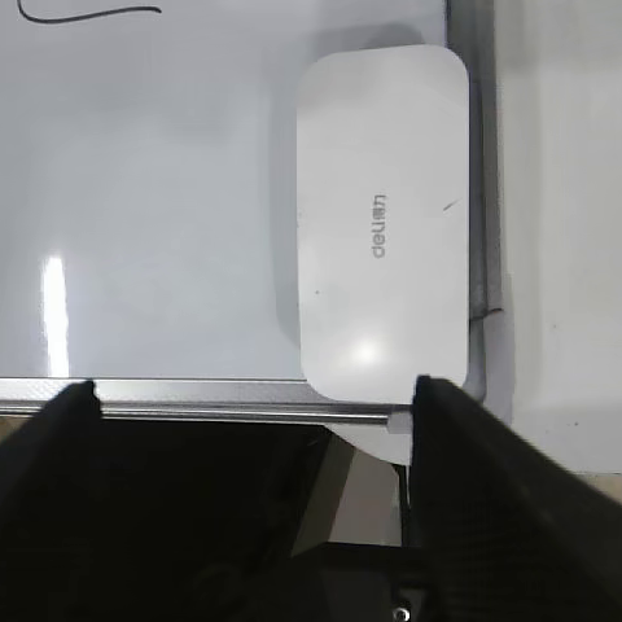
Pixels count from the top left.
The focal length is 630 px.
Query: Longest visible extent of the white eraser seen at [386, 220]?
(A) 5.0 centimetres (B) 3.1 centimetres (C) 13.1 centimetres (D) 8.1 centimetres
Result: C
Query: 3.5 centimetres: is the white eraser seen at [386, 220] wider than that?
(A) Yes (B) No
Result: A
